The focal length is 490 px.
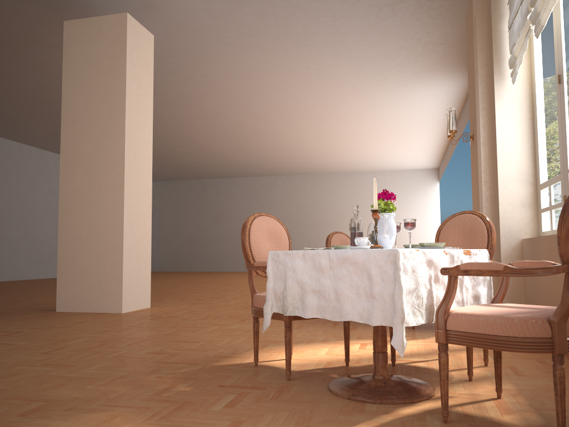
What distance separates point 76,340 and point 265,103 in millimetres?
7882

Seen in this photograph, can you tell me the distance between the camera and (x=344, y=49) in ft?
26.4

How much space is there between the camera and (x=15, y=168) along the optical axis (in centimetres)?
1423

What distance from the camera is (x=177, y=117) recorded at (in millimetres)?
11907

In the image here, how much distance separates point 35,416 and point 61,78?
859cm

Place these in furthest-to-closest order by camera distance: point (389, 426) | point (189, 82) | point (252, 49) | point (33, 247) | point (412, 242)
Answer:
point (412, 242) → point (33, 247) → point (189, 82) → point (252, 49) → point (389, 426)

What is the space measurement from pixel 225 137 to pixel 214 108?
279 centimetres

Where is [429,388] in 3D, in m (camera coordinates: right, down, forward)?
(0.69, 0.81, 2.35)

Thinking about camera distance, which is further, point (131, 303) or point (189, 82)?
point (189, 82)

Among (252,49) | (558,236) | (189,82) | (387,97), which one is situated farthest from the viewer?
(387,97)

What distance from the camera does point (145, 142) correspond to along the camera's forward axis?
6348 millimetres

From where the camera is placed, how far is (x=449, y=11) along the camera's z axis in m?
6.80

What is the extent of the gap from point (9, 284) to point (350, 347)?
11249 millimetres

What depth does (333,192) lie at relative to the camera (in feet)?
65.8

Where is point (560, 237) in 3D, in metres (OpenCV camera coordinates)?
(0.95, 0.06, 1.69)

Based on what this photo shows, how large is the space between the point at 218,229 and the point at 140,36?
15.1m

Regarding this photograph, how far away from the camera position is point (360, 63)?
28.3 ft

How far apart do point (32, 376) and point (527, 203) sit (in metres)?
4.44

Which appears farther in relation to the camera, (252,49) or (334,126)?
(334,126)

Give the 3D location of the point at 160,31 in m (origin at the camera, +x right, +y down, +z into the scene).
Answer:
(-1.85, -2.80, 7.35)

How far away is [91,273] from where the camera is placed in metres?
5.86

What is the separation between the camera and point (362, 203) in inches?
777

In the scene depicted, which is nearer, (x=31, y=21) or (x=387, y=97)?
(x=31, y=21)
